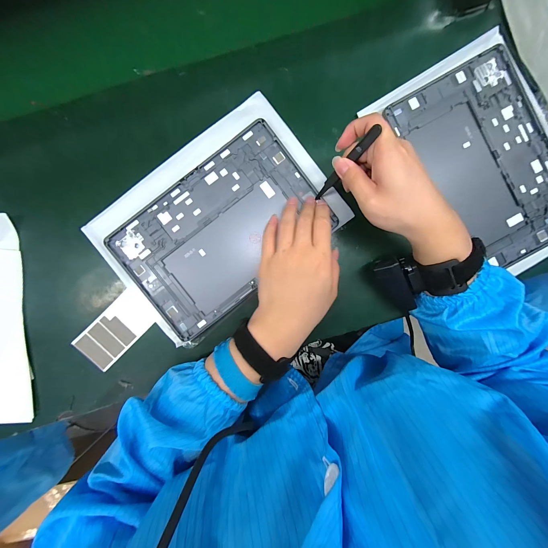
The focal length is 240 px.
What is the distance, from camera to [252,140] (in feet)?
1.022

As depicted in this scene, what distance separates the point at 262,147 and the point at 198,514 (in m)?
0.361

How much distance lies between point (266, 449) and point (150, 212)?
0.290m

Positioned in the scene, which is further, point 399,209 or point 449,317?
point 449,317

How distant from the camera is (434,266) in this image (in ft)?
0.828

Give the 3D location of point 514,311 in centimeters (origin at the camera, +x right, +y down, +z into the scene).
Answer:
(23.1, 3.6, 23.5)

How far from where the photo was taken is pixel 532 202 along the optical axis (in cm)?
32.0

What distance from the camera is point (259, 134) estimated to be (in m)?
0.310

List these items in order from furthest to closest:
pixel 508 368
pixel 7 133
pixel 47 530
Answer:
pixel 7 133 → pixel 508 368 → pixel 47 530

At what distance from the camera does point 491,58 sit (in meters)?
0.309

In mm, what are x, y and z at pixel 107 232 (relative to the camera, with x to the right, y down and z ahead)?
(-211, -52, 311)

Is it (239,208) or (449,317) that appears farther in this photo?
(239,208)

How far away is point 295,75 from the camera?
0.309 metres

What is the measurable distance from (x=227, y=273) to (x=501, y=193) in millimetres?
375

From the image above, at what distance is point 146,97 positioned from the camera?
12.24 inches

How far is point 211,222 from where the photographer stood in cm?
31.5

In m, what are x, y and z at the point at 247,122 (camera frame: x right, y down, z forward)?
(-0.034, -0.192, 0.309)

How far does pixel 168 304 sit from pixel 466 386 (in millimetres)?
321

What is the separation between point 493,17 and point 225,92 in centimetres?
35.5

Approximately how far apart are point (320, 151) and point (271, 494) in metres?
0.348

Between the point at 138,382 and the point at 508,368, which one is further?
the point at 138,382

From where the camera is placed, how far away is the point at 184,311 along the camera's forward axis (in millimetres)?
320

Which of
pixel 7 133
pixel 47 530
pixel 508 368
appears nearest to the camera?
pixel 47 530
